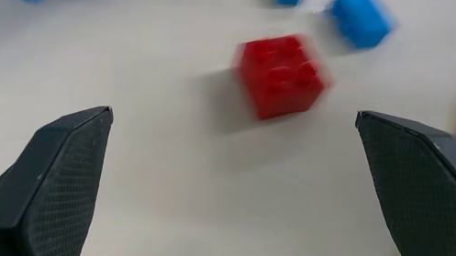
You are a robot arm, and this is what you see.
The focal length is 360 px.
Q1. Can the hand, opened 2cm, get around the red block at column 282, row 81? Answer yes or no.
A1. no

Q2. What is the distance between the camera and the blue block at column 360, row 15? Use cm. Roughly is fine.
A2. 20cm.

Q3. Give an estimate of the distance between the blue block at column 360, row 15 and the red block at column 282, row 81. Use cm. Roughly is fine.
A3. About 8cm apart.

